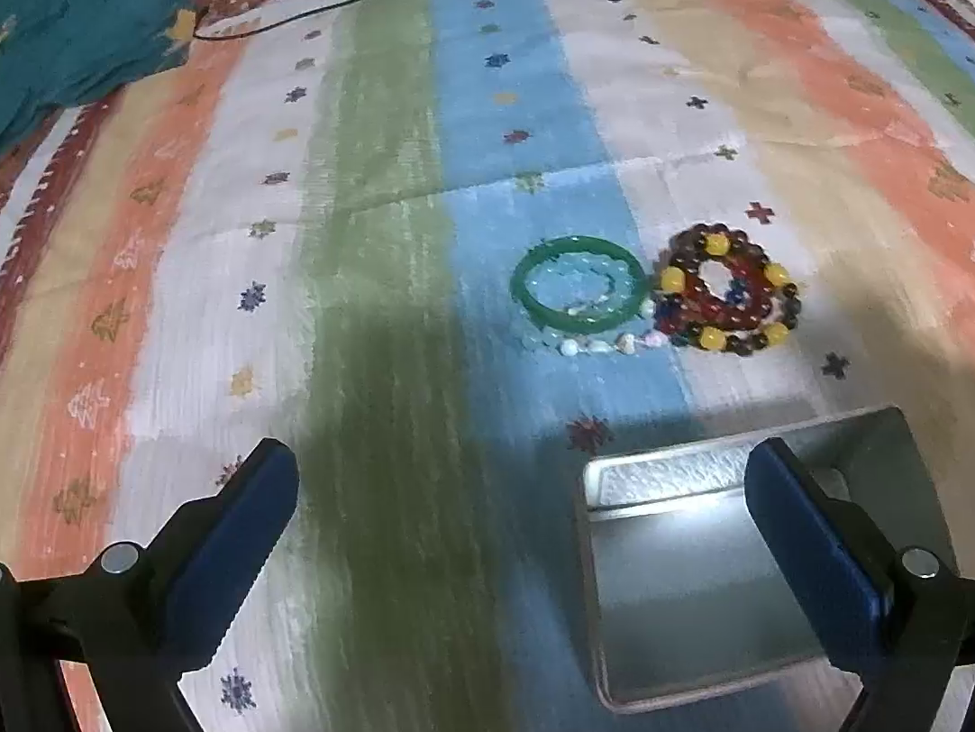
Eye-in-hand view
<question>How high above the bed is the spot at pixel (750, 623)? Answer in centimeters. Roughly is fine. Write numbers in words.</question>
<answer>zero centimetres</answer>
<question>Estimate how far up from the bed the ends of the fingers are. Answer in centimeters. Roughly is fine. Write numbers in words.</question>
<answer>twelve centimetres</answer>
